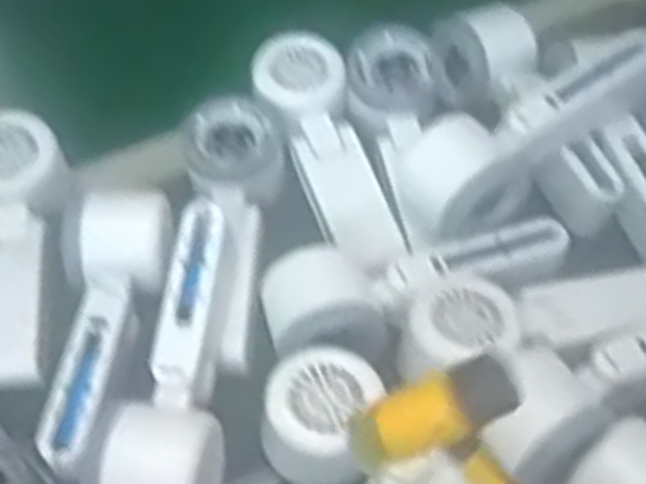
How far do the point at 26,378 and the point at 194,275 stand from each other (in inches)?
4.21

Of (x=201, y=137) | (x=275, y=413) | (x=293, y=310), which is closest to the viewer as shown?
(x=275, y=413)

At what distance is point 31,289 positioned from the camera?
0.525 meters

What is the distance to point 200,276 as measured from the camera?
0.483 metres

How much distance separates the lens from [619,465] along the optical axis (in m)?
0.440

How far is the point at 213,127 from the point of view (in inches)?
22.20

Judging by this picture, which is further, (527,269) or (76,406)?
(527,269)

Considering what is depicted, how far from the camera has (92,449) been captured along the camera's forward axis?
450 millimetres

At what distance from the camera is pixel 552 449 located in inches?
17.64

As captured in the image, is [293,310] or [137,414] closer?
[137,414]

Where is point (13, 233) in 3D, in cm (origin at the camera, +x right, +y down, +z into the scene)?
(-17.7, -0.5, 54.7)

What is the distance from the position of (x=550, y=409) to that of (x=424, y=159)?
15.7cm

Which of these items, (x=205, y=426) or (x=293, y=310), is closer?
(x=205, y=426)

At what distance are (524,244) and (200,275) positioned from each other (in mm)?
176

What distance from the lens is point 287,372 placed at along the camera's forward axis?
45.4 centimetres

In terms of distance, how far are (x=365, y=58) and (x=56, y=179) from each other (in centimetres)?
19.8

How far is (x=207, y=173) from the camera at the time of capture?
553mm

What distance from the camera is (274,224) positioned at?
1.936 feet

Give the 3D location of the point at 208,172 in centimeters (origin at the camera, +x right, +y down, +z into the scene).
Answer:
(-6.6, -4.0, 55.3)

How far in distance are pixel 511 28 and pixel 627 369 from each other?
0.243 meters

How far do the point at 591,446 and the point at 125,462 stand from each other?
0.216 metres

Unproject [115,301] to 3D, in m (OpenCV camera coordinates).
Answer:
(-0.108, 0.031, 0.499)

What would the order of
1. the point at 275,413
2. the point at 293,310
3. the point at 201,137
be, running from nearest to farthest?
the point at 275,413 < the point at 293,310 < the point at 201,137
